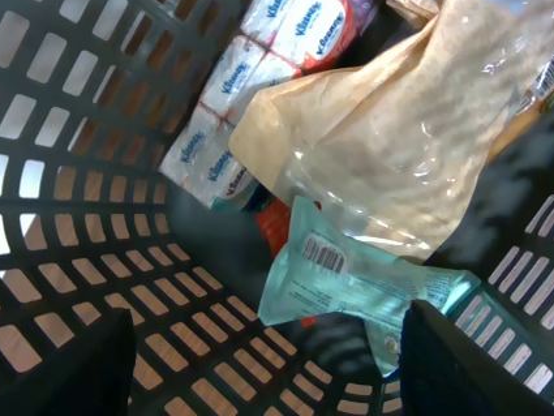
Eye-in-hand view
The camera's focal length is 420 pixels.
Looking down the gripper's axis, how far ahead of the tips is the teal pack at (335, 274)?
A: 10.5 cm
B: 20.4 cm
A: 10.5 cm
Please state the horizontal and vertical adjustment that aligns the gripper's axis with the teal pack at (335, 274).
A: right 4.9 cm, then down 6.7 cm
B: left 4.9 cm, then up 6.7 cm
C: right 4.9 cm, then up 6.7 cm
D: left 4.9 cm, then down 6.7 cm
A: right 4.9 cm, then down 6.7 cm
